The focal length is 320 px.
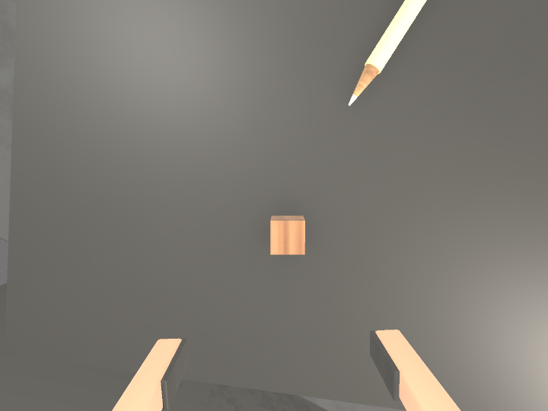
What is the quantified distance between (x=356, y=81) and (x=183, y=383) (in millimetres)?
556

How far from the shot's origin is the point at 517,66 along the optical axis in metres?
0.159

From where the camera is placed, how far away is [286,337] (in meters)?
0.179

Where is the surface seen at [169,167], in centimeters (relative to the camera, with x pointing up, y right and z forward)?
(2.0, -5.6, 17.0)

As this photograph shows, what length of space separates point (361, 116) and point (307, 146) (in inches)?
1.24

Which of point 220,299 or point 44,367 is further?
point 44,367

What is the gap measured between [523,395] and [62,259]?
267mm

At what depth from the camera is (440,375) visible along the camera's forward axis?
17.8 centimetres

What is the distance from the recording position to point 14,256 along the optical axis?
0.584ft

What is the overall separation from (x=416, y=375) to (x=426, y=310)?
0.092 metres

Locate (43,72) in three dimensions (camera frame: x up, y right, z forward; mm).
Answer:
(69, -120, 166)

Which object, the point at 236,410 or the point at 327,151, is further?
the point at 236,410

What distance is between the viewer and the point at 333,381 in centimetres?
18.1

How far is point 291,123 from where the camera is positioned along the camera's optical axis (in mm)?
166

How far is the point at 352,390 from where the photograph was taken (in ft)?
0.594

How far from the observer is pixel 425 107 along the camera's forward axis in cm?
16.3

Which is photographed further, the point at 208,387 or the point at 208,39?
the point at 208,387
